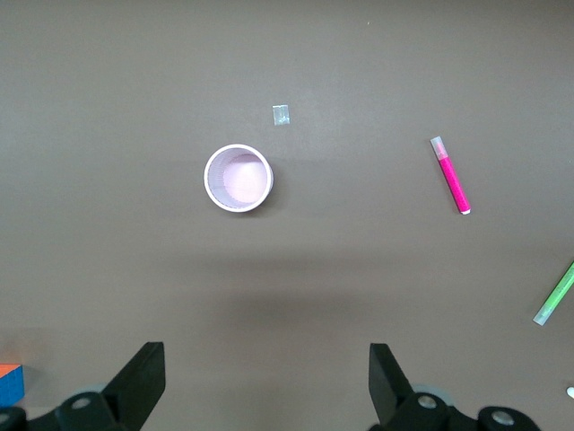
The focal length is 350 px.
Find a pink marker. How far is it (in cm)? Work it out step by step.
Pixel: (443, 157)
Edges: (434, 137), (466, 213)
Span in pixels = sqrt((466 - 434)^2 + (213 - 137)^2) = 82 px
Physical span: about 13.1 cm
Distance from the camera = focal length * physical span / span in pixels = 350 * 13.1 / 82 = 55.9 cm
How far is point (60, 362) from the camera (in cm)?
61.7
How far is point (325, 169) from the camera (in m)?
0.552
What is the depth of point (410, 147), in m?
0.543
